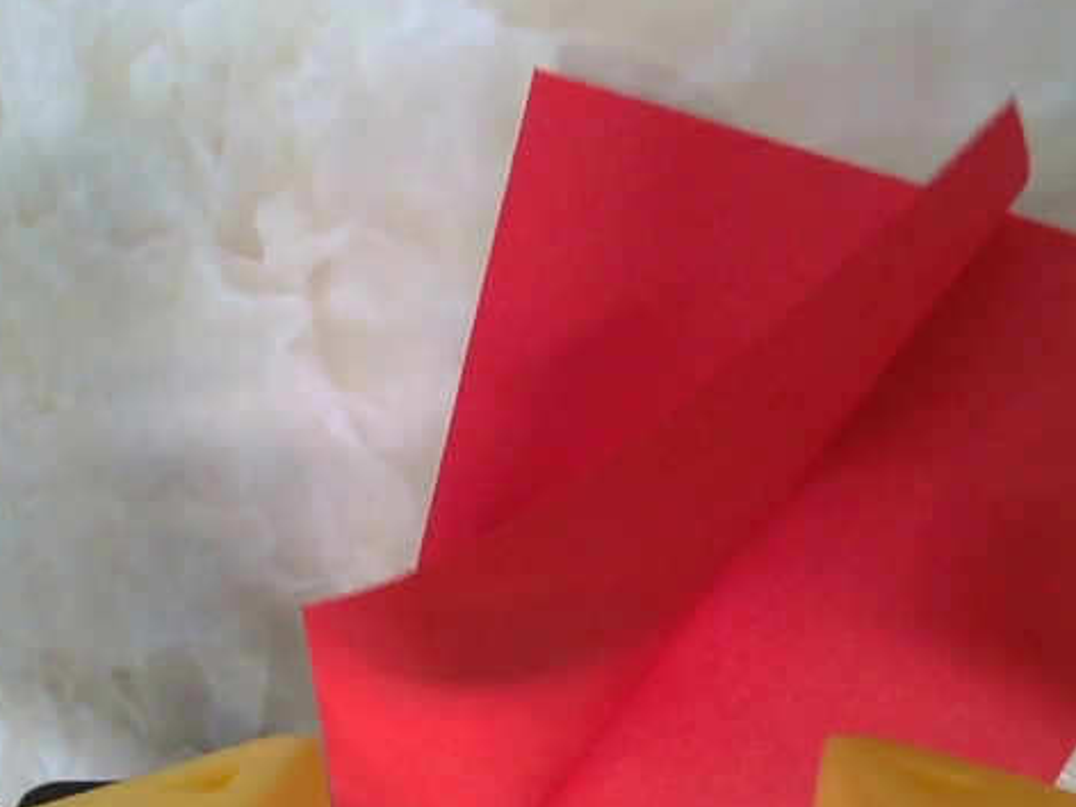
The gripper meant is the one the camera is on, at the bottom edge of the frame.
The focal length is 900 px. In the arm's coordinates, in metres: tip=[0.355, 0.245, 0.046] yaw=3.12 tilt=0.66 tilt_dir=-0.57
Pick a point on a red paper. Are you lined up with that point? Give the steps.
Red paper: at (799, 475)
Spot straight below the gripper: (715, 667)
Gap right in the image ~ 0.012 m
Gap up in the image ~ 0.028 m
Image right, in the arm's axes = (cos(yaw), sin(yaw)) = (cos(3.12), sin(3.12)) = (-1.000, 0.022)
Image up, in the arm's axes = (-sin(yaw), cos(yaw)) = (-0.022, -1.000)
Move = gap right * image right + gap up * image up = 0.012 * (-1.000, 0.022) + 0.028 * (-0.022, -1.000) = (-0.013, -0.028) m
New position = tip + move = (0.355, 0.245) + (-0.013, -0.028) = (0.342, 0.217) m
Length of the move = sqrt((-0.013)**2 + (-0.028)**2) = 0.031 m
Lined up (within 0.02 m)? 0.031 >= 0.02, so no
